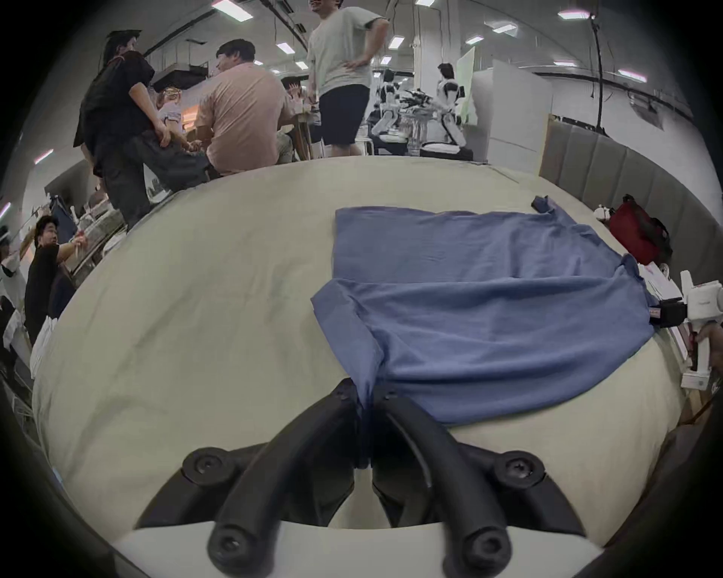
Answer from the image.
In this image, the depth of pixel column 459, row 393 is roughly 0.127 meters.
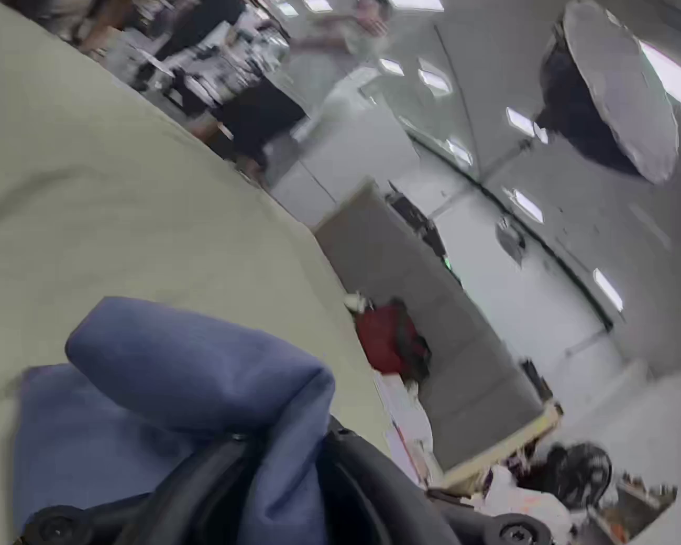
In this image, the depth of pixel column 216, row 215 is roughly 0.585 meters.
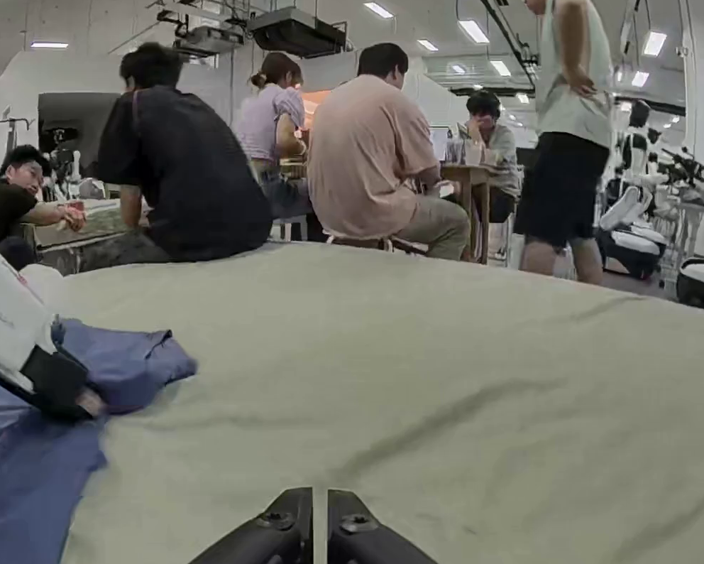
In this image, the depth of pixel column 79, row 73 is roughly 5.166 meters.
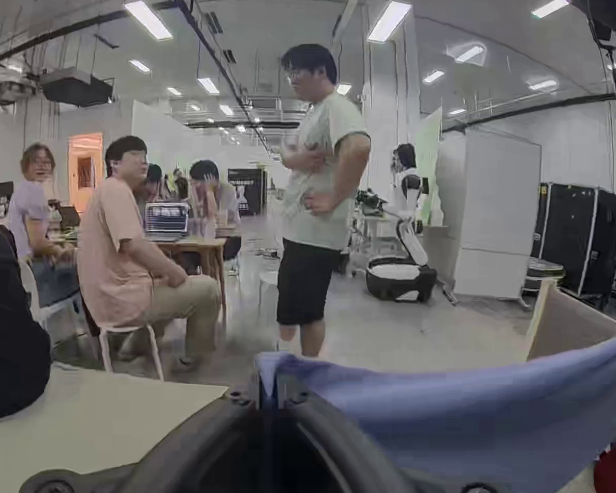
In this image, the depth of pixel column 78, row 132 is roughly 5.162 meters.
